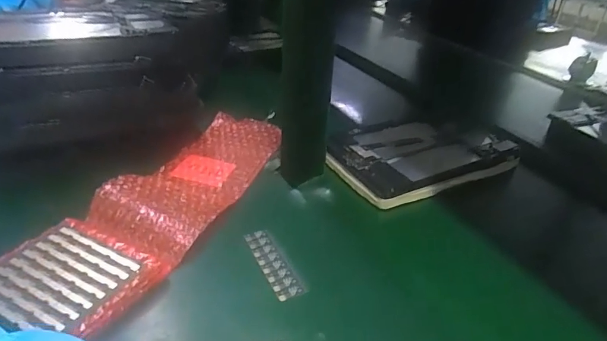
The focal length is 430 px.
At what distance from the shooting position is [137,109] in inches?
21.27

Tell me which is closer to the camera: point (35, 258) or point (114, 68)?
point (35, 258)

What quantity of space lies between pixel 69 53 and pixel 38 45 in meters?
0.030

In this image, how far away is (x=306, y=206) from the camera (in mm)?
495

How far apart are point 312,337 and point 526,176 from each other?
415mm

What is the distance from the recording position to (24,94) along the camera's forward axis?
1.562ft

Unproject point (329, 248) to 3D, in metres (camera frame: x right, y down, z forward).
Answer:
(0.026, 0.079, 0.444)

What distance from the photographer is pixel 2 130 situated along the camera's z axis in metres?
0.469

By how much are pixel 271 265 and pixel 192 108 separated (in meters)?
0.257

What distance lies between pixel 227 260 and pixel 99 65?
27.8cm

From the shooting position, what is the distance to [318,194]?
0.511 metres

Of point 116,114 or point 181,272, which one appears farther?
point 116,114

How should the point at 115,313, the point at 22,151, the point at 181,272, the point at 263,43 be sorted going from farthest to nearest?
the point at 263,43 > the point at 22,151 > the point at 181,272 > the point at 115,313

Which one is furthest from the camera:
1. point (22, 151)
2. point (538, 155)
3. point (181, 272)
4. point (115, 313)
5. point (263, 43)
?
point (263, 43)

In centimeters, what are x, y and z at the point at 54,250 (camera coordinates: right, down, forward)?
(-22.3, 7.2, 38.9)

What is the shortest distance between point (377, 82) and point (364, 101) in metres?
0.059

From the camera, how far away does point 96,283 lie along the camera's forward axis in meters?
0.361

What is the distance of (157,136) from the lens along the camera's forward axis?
0.561m

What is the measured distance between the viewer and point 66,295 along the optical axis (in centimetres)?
34.9

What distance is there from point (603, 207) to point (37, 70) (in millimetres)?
704

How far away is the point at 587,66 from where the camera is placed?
90.8 cm

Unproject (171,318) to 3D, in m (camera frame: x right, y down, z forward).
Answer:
(-0.108, 0.122, 0.356)

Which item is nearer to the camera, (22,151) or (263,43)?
(22,151)
